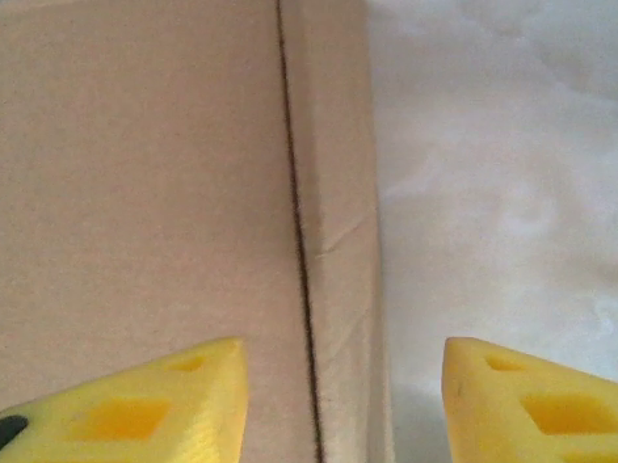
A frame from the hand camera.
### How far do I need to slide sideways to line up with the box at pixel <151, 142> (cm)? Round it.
Approximately 4 cm to the left.

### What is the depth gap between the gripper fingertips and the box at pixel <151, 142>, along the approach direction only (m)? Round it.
Around 0.04 m to go.

